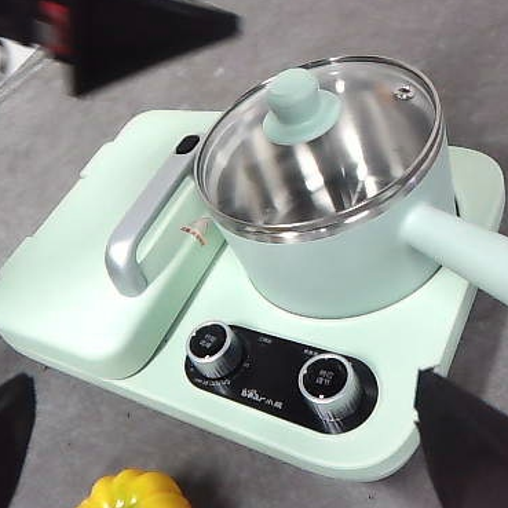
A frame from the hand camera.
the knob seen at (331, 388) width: 3.0 cm
